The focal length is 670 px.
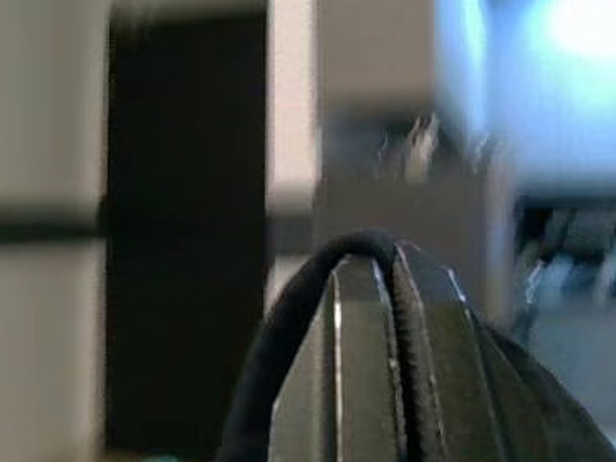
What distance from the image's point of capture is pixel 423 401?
7.6 centimetres

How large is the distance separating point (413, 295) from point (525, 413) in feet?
0.067

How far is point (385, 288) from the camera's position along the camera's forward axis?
0.094 meters

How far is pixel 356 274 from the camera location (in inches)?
3.90

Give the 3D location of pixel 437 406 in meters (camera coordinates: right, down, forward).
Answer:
(0.014, 0.019, 0.074)

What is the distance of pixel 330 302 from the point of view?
0.091 meters

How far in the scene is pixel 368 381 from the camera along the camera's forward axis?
0.078 metres

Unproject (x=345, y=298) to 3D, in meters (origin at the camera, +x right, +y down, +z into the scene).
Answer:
(0.005, 0.009, 0.091)

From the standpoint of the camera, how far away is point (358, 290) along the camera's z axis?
94mm

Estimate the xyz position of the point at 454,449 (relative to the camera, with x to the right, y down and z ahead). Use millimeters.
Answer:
(15, 22, 70)

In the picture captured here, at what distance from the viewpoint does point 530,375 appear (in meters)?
0.099

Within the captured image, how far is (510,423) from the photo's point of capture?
75 mm

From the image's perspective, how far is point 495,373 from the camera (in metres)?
0.081
